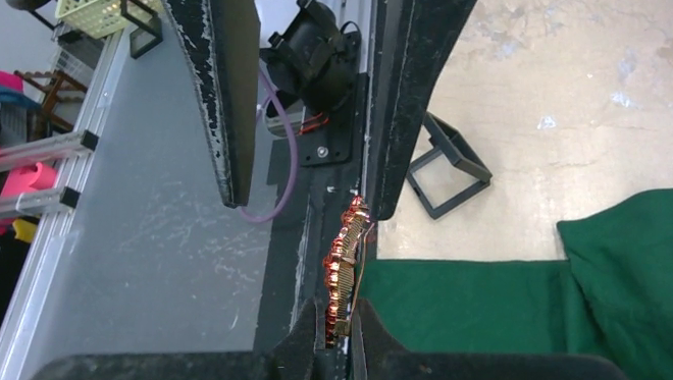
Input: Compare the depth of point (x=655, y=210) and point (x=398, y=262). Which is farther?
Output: Point (x=398, y=262).
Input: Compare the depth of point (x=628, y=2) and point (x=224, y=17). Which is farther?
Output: Point (x=628, y=2).
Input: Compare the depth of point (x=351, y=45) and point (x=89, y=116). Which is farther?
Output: Point (x=89, y=116).
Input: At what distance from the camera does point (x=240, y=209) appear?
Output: About 0.563 metres.
